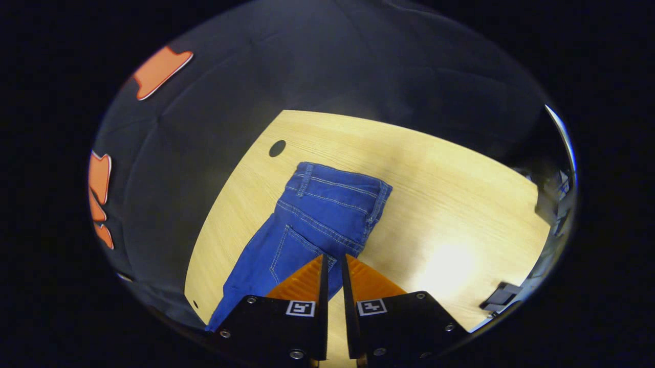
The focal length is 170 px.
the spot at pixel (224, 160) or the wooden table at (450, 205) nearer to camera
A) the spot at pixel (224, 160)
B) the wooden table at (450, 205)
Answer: B
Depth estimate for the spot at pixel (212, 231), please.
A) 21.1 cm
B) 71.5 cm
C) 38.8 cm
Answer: C
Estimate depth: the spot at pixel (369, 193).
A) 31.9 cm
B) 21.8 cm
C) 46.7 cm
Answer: B
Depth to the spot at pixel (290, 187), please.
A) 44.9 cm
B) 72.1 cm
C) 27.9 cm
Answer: C
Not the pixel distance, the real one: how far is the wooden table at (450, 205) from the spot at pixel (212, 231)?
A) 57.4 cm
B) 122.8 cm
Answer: A
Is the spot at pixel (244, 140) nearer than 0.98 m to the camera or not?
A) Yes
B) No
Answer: A
